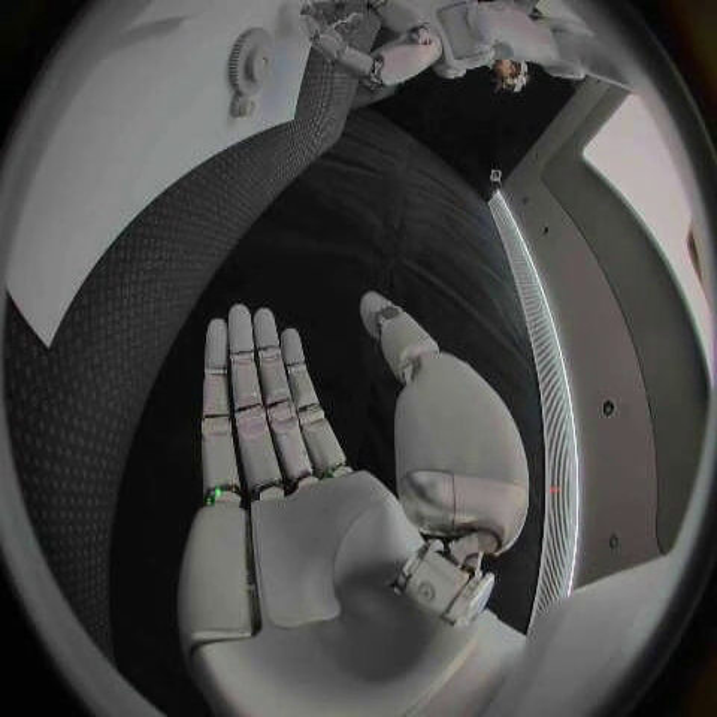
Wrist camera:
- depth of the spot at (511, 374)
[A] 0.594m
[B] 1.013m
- [B] 1.013m
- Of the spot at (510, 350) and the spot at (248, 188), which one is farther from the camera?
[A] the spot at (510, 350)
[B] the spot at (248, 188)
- [A] the spot at (510, 350)
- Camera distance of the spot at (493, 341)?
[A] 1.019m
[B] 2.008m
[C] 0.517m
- [A] 1.019m
